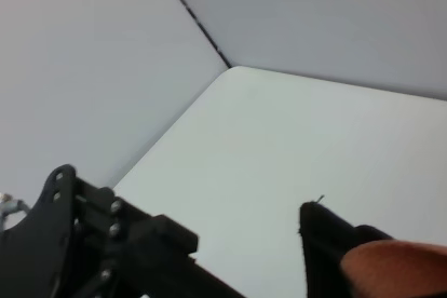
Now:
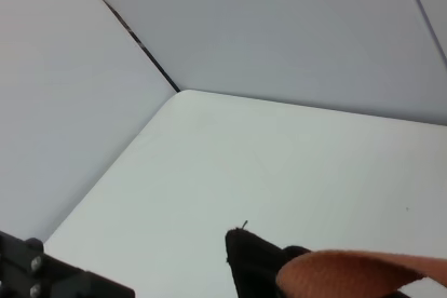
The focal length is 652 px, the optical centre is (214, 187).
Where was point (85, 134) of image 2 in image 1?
[140, 105]
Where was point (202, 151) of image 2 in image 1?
[250, 125]
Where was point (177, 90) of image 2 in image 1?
[229, 66]
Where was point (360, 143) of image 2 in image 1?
[405, 122]
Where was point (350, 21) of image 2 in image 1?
[401, 1]
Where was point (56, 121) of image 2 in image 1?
[113, 91]
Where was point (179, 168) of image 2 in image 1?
[228, 141]
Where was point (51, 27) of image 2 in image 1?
[112, 0]
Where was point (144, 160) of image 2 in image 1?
[194, 132]
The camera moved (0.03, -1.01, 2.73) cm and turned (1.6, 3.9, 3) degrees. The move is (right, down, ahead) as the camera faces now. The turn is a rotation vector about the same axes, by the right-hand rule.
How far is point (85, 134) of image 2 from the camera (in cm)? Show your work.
Same point in image 1: (140, 105)
Lens distortion: small
With the camera's turn undone = (140, 105) rotated by (-1.6, -3.9, -3) degrees = (91, 128)
Parallax in x = 91 - 85 = 6 px, too small to triangulate
Depth ~ 74.5 cm
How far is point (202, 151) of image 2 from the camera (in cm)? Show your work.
Same point in image 1: (250, 125)
Lens distortion: small
With the camera's turn undone = (250, 125) rotated by (-1.6, -3.9, -3) degrees = (203, 143)
Parallax in y = 143 - 151 = -8 px, too small to triangulate
Depth ~ 66.9 cm
